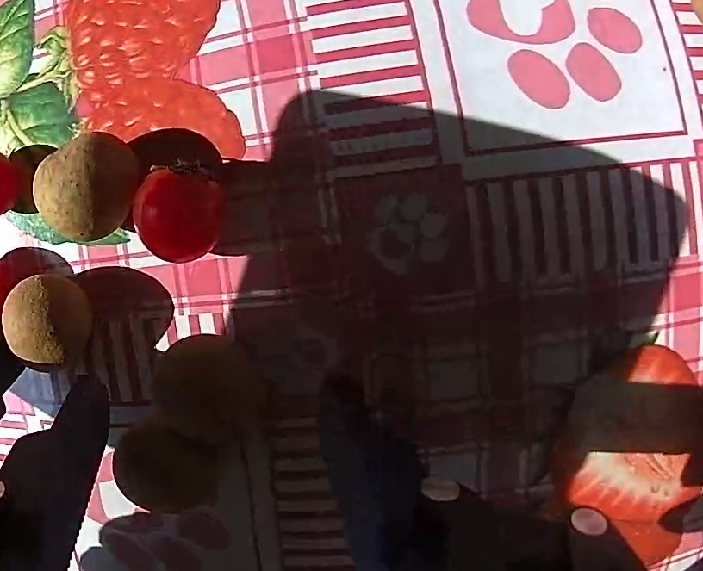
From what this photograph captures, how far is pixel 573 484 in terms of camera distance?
128mm

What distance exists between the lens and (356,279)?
0.12m

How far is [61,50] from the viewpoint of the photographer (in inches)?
4.75

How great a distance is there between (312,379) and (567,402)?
66 millimetres

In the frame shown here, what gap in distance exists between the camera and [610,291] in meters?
0.12

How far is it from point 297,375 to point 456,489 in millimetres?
55

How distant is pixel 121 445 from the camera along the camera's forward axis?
11.7cm

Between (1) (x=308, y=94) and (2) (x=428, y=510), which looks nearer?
(2) (x=428, y=510)

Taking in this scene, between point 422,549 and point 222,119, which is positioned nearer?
point 422,549

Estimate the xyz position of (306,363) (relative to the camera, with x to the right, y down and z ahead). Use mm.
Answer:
(-11, 19, 128)

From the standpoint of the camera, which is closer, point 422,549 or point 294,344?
point 422,549

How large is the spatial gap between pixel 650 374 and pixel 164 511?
13.0 cm

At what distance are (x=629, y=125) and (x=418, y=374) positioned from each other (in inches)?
3.20

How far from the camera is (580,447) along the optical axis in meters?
0.13

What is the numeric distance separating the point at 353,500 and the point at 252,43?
10.4 centimetres

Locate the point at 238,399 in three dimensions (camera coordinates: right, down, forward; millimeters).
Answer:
(-25, 26, 115)

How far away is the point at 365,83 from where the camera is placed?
0.12 meters

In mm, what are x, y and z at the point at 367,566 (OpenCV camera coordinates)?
(5, 47, 81)

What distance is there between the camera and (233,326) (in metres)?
0.13

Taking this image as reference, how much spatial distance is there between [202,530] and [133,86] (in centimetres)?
12.5

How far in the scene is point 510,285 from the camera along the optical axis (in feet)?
0.40
